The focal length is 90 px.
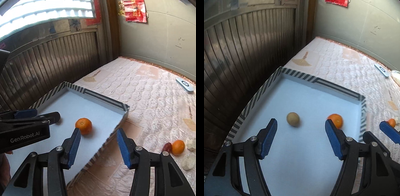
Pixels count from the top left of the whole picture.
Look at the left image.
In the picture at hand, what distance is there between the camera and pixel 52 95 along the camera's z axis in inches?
10.67

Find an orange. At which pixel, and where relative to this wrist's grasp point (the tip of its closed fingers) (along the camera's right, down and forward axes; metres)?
(83,126), offset (-0.026, 0.003, 0.041)

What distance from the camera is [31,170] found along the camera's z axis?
0.04 m

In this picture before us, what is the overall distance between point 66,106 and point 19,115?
5.45 inches

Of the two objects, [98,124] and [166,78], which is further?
[166,78]

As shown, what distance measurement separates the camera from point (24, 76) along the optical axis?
0.898ft

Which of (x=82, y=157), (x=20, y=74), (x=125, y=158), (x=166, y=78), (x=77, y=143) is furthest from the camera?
(x=166, y=78)

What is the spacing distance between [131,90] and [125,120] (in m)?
0.12

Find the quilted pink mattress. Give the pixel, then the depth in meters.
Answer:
(149, 96), 0.251 meters

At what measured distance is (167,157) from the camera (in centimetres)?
5.2

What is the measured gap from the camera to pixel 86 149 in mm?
154

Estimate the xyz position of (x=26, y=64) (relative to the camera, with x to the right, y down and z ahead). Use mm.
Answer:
(-273, -140, 263)

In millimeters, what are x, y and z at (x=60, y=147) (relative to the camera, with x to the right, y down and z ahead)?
(-35, 45, 72)

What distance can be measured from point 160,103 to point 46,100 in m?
0.34

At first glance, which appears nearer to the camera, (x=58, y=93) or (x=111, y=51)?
(x=58, y=93)

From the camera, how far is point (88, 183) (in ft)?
0.34

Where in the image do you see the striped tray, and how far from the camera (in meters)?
(105, 100), 0.217 meters

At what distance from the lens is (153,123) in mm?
180

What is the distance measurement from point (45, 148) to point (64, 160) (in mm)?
142

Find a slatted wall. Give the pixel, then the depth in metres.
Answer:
[48,60], 0.339 metres

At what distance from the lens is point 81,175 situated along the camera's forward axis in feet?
0.38
